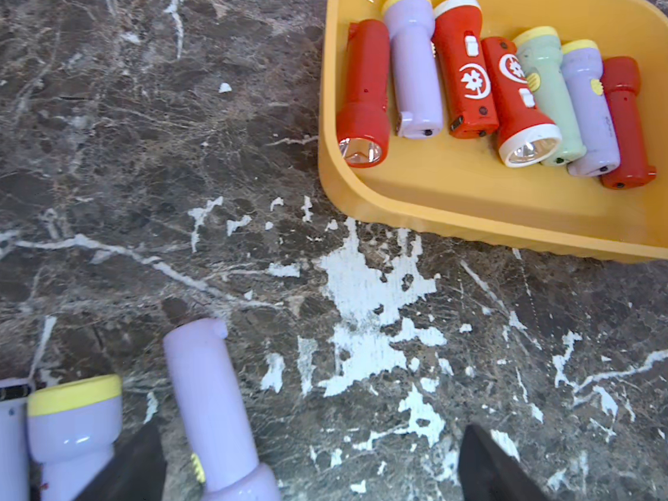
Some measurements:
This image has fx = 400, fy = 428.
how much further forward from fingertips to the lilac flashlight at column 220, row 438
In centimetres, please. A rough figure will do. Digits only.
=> 9
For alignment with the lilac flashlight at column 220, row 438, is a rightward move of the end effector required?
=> No
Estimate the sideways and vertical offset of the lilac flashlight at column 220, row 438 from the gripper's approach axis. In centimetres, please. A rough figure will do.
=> left 5, down 12
